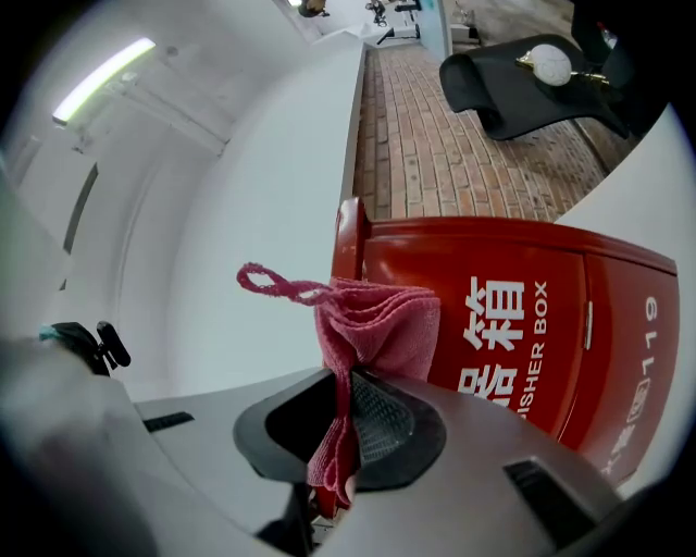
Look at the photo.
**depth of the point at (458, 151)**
0.470 metres.

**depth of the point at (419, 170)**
0.530 metres.

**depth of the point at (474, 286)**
0.091 metres.

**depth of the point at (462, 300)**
0.093 metres.

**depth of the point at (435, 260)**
0.103 metres.

